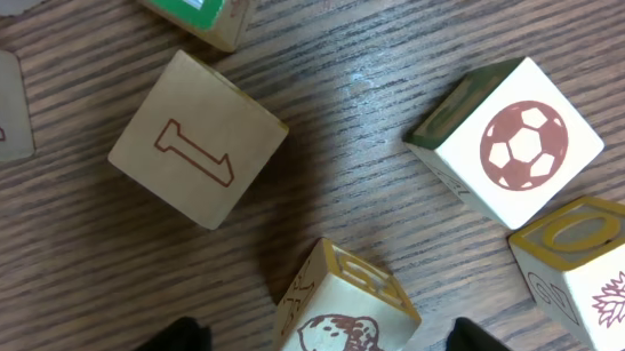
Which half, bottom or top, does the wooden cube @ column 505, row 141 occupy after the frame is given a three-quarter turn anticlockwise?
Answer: bottom
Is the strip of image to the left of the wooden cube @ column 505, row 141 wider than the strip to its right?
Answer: yes
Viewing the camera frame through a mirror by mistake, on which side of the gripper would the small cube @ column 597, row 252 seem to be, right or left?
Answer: left
